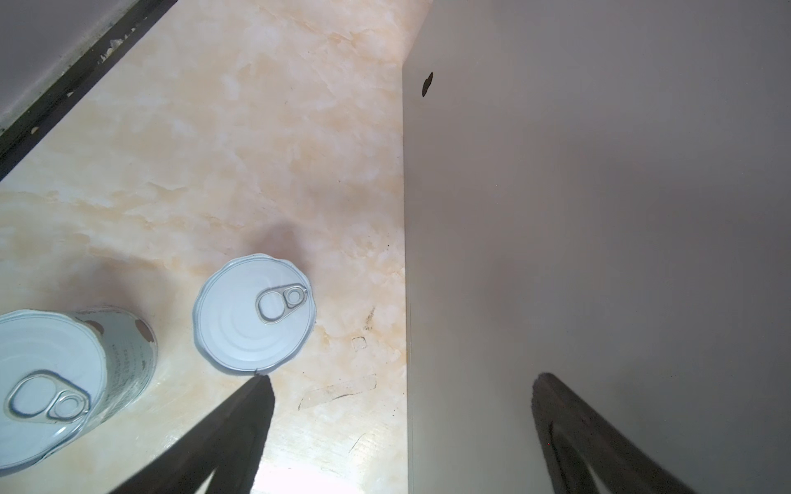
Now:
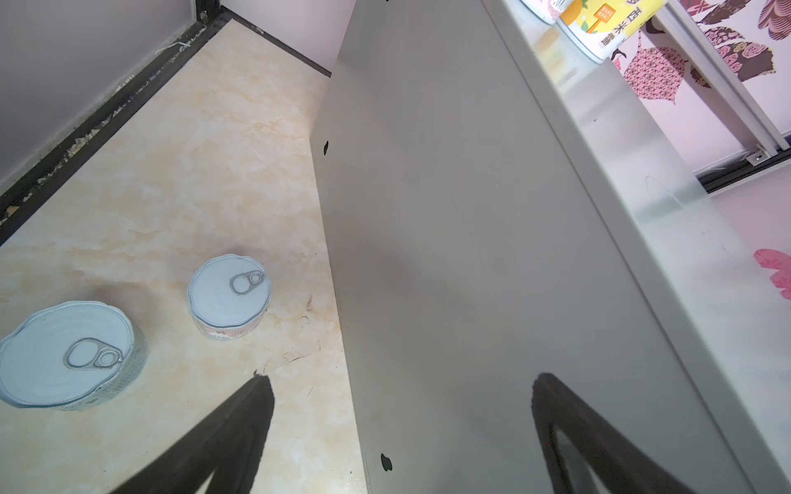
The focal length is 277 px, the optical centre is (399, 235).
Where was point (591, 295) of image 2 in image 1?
out of view
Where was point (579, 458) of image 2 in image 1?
on the gripper
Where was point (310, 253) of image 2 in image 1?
[380, 244]
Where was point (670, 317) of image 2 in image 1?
out of view
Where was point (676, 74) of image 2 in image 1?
out of view
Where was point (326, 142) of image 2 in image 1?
[429, 75]
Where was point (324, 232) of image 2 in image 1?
[404, 214]
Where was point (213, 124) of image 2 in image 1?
[274, 32]
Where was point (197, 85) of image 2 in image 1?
out of view
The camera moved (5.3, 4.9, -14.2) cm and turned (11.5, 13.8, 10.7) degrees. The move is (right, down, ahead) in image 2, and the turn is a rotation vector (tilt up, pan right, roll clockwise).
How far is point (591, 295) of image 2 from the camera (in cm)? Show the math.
In image 1: out of view, so can't triangulate
Depth by eye ≈ 12.4 cm
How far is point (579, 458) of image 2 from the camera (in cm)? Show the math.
In image 1: it moves with the camera, so can't triangulate
Depth by eye ≈ 7.8 cm
